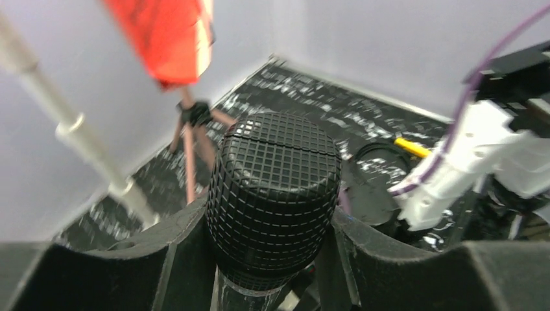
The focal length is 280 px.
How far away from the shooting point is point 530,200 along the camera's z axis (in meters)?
0.458

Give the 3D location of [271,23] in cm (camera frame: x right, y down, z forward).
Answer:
(0.5, -47.0, 97.1)

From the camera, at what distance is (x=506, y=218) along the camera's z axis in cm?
53.4

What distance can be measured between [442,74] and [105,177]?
2.668ft

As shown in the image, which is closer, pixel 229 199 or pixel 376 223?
pixel 229 199

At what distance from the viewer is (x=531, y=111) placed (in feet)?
0.823

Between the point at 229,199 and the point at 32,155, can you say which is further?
the point at 32,155

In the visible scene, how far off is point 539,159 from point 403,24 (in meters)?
0.484

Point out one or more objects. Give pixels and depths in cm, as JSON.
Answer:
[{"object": "black microphone", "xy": [275, 184], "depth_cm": 7.8}]

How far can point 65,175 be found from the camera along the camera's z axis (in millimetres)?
642

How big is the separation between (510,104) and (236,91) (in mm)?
755

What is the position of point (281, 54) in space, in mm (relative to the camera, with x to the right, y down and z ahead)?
(42, -385, 1042)

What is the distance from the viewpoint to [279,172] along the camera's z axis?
0.081 m

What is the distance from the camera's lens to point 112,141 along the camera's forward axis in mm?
698

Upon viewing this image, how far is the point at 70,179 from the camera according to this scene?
2.140 ft

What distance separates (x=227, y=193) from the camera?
0.083 meters

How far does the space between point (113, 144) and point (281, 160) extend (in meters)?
0.736
